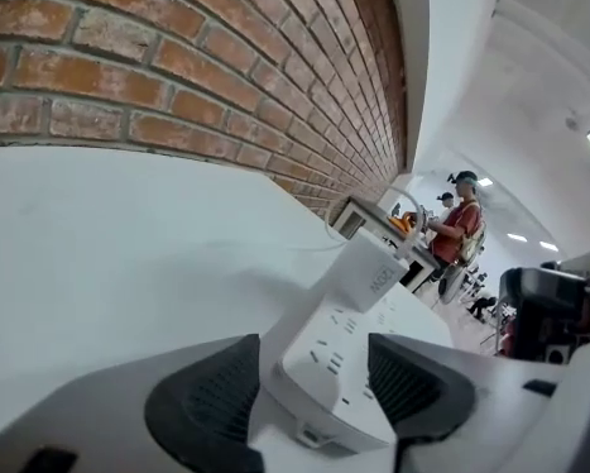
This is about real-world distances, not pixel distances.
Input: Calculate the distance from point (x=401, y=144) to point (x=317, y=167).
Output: 127.3 cm
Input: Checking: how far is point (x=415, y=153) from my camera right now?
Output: 157.3 cm
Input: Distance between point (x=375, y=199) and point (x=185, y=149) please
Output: 235.7 cm
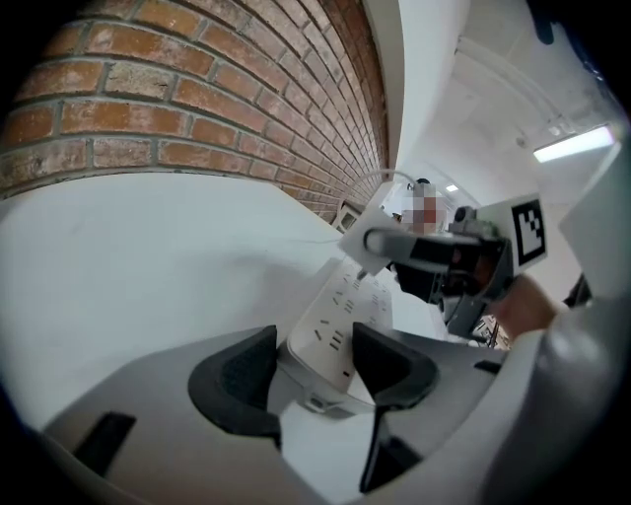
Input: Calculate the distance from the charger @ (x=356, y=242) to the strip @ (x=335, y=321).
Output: 7.6 cm
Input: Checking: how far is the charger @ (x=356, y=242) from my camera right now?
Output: 14.3 cm
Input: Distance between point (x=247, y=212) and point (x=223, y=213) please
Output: 4.9 cm
